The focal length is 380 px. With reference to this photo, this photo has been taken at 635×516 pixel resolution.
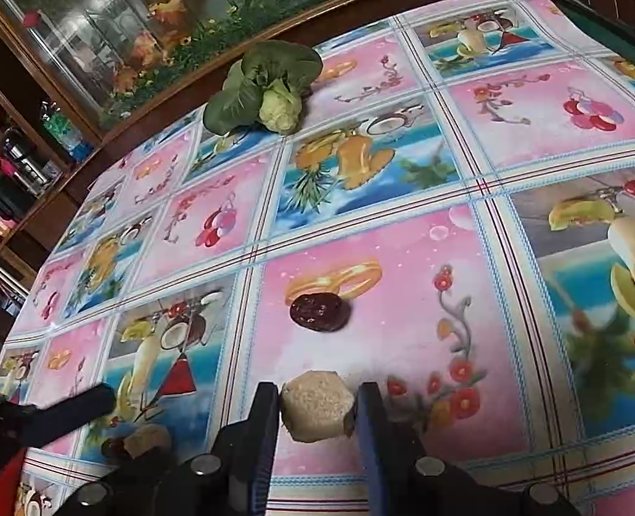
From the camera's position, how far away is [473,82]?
27.2cm

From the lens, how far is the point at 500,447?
0.109 meters

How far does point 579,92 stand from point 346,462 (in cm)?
28.4

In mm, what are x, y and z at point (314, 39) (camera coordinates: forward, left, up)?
(1043, 7, 683)

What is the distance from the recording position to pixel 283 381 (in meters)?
0.170

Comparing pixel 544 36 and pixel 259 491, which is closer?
pixel 259 491

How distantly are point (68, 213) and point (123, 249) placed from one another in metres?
1.312

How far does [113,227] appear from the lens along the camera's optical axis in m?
0.434

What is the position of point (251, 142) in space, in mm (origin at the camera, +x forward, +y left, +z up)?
(381, 68, 122)

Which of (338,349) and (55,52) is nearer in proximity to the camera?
(338,349)

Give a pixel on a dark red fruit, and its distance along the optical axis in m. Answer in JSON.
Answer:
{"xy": [113, 449], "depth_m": 0.173}

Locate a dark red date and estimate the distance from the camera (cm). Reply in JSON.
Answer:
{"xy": [319, 313], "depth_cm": 16.8}

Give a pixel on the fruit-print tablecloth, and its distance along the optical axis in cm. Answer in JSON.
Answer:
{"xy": [504, 276], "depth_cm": 15.2}

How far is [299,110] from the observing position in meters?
0.345

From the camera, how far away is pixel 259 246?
0.808 ft

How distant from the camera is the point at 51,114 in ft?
3.786

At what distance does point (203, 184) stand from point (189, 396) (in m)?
0.236

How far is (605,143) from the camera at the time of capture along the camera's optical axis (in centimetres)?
17.0

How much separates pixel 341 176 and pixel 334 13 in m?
0.995

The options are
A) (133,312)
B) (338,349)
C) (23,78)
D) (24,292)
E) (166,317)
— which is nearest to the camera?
(338,349)
